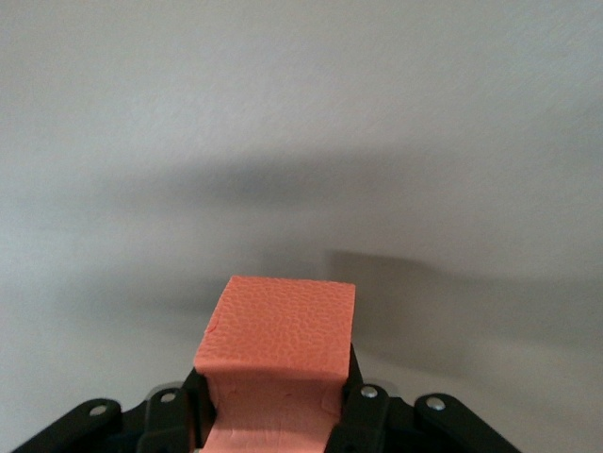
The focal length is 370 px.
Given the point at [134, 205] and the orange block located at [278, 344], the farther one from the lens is the point at [134, 205].
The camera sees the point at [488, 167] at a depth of 18.8cm.
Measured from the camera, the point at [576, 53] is 16.2cm away.
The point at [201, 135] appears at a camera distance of 23.9cm.
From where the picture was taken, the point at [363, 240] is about 22.3cm away.
